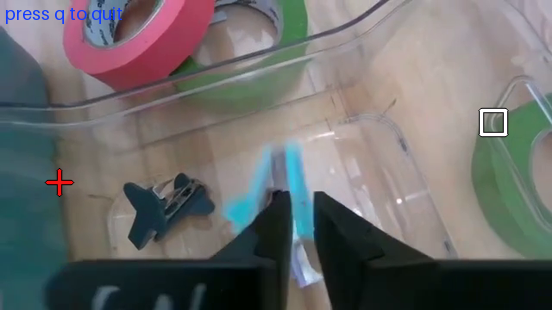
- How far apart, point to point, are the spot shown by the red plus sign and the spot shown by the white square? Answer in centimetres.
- roughly 32.4 cm
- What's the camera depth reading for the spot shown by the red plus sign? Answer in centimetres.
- roughly 20.1 cm
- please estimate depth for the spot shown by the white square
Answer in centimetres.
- roughly 20.8 cm
